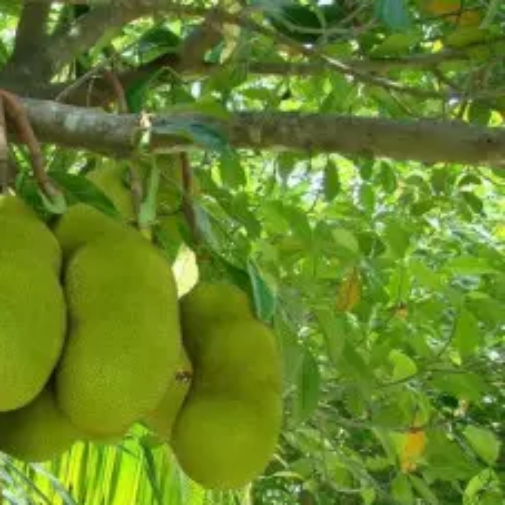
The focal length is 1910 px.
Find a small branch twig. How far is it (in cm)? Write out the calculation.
Pixel: (30, 143)
Opposite edges: (7, 92), (52, 196)
Size in the image = sqrt((52 - 7)^2 + (196 - 92)^2) = 113 px
Real size ≈ 18.9 cm
Depth = focal length * real size / size in the image = 1910 * 18.9 / 113 = 319.5 cm
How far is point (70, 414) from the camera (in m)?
2.967
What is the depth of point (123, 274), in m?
3.017
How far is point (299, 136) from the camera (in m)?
3.222
